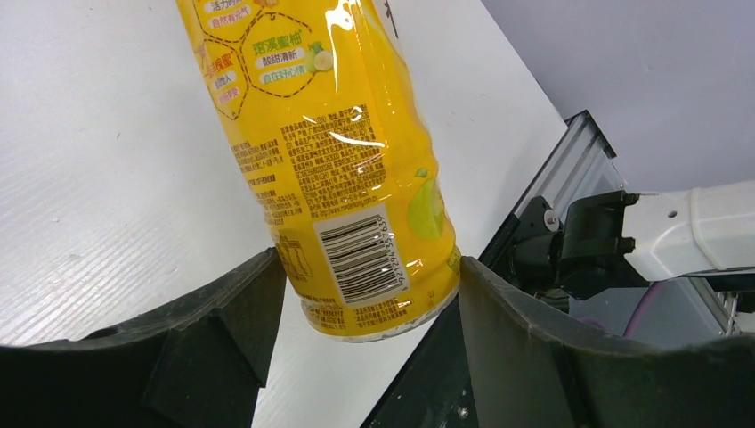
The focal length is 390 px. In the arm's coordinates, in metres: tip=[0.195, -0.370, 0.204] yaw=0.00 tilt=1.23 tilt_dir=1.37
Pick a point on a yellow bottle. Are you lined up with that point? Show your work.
Yellow bottle: pixel (330, 134)
Going straight down, the gripper lands at: (370, 261)
Offset right in the picture ≈ -0.032 m
Offset up in the picture ≈ 0.029 m
Picture right, in the arm's axes = (cos(yaw), sin(yaw)) = (cos(0.00), sin(0.00)) = (1.000, 0.000)
Picture up, in the arm's axes = (-sin(yaw), cos(yaw)) = (0.000, 1.000)
Move = offset right * picture right + offset up * picture up = -0.032 * (1.000, 0.000) + 0.029 * (0.000, 1.000) = (-0.032, 0.029) m
Goal = tip + move = (0.195, -0.370) + (-0.032, 0.029) = (0.163, -0.341) m
Length of the move = sqrt((-0.032)^2 + 0.029^2) = 0.043 m
Lined up (within 0.02 m)? 0.043 >= 0.02, so no
